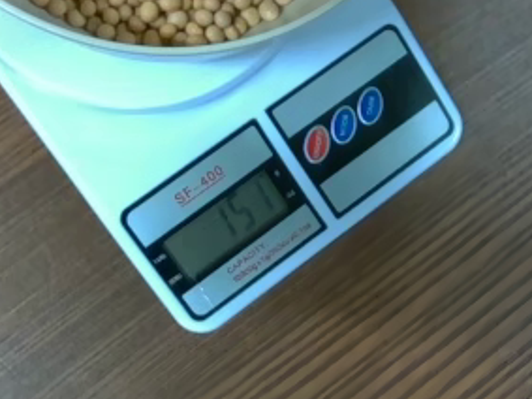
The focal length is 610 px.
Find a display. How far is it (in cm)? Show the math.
Pixel: (243, 215)
Edges: (176, 261), (277, 189)
Size in pixels = √((277 − 176)² + (261 − 189)²) = 124 px
Physical size ≈ 5.1 cm
Depth = focal length × physical size / size in pixels = 610 × 5.1 / 124 = 25.1 cm
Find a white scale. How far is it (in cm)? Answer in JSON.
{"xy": [226, 177], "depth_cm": 24.9}
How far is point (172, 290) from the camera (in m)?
0.248
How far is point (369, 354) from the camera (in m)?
0.277
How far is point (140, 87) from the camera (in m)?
0.224
